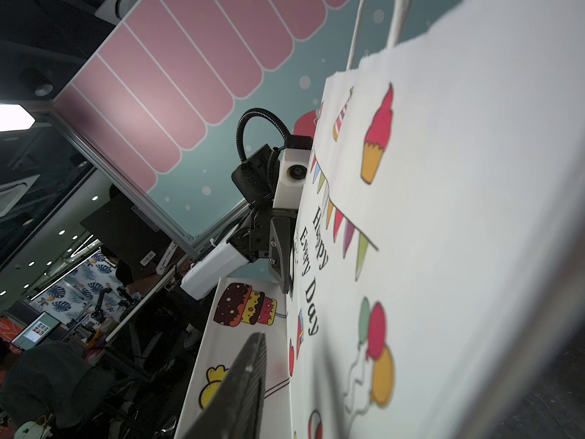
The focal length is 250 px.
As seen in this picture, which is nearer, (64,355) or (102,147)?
(102,147)

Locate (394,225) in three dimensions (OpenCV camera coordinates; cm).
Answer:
(2.5, 0.1, 6.0)

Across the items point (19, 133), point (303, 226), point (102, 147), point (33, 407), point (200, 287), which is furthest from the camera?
point (33, 407)

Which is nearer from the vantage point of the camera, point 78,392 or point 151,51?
point 151,51

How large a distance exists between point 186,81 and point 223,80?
9.8cm

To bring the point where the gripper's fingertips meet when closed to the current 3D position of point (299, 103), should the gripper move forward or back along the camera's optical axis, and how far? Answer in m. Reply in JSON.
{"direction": "forward", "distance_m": 0.571}

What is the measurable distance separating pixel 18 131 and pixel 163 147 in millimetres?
278

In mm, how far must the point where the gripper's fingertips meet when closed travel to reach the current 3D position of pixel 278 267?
154

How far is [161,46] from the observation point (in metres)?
0.625

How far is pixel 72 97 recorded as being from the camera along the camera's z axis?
0.671 meters

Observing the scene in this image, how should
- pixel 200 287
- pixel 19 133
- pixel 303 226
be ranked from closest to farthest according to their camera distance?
1. pixel 303 226
2. pixel 200 287
3. pixel 19 133

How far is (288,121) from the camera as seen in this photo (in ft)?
2.246

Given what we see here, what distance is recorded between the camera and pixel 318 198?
0.587ft

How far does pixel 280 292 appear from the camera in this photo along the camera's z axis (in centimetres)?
22.7

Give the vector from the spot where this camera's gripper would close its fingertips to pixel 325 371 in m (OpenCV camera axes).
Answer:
(0.009, 0.011, 0.007)

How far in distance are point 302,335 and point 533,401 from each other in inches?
17.82

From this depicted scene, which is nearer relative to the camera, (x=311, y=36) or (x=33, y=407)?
(x=311, y=36)

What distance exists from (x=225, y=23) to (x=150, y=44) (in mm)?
194

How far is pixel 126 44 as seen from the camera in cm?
62.5

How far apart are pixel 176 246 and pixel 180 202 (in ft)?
0.758

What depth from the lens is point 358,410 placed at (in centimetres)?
7.7

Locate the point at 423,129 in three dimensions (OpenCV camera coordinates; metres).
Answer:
(0.028, -0.018, 0.050)

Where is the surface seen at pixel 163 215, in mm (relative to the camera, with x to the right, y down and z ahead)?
(-400, -13, 787)

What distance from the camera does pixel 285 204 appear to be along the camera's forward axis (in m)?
0.277

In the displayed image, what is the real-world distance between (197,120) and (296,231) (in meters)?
0.583

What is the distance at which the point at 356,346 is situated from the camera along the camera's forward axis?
81mm

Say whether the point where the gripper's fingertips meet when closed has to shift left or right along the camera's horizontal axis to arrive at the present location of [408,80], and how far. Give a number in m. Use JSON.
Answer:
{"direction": "right", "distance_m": 0.023}
